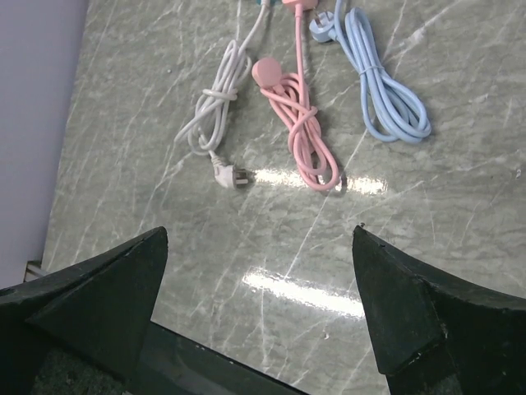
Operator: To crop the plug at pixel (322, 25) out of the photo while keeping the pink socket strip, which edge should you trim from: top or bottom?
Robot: Top.
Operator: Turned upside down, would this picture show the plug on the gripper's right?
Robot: No.
